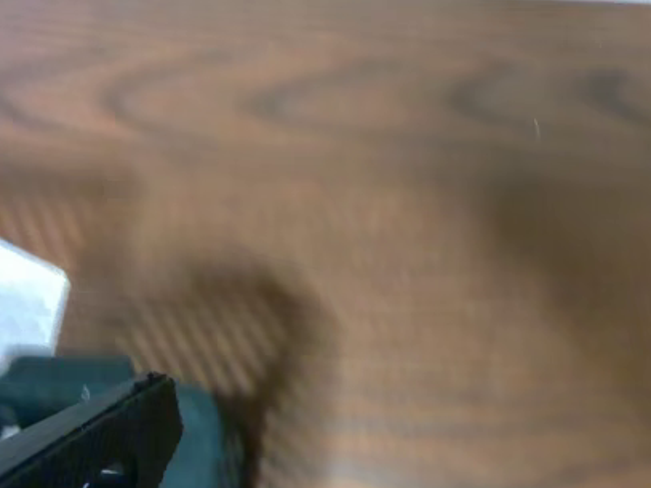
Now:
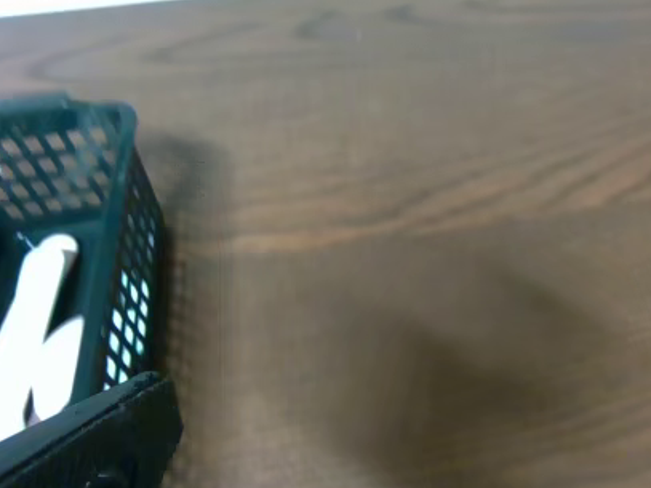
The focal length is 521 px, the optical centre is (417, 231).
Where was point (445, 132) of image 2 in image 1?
[628, 359]
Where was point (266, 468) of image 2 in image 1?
out of view
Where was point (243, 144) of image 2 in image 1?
[359, 313]
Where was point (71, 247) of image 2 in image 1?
hidden
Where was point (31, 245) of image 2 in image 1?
hidden
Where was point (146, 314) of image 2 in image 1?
out of view
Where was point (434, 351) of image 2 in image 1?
out of view
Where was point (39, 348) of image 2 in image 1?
out of view
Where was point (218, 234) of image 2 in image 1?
[314, 468]
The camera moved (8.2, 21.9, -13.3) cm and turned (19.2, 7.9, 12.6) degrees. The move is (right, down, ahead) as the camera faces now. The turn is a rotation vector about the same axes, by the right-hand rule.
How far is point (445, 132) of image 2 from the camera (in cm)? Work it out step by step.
Match in image 1: (628, 359)
Lens distortion: small
Without the rotation = (628, 359) rotated by (-19.2, -7.9, -12.6) degrees = (615, 506)
Disparity in y = 506 − 132 = 374 px
Pixels from centre = 506 − 231 = 275 px
Depth = (focal length × move down − pixels from centre × move ahead) ÷ disparity = (521 × 21.9 − 275 × (-13.3)) ÷ 374 = (11409.9 − (-3657.5)) ÷ 374 = 15067.4 ÷ 374 = 40.3 cm
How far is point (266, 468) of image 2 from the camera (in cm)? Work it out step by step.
Match in image 1: out of view, so can't triangulate
Estimated depth ≈ 25.4 cm
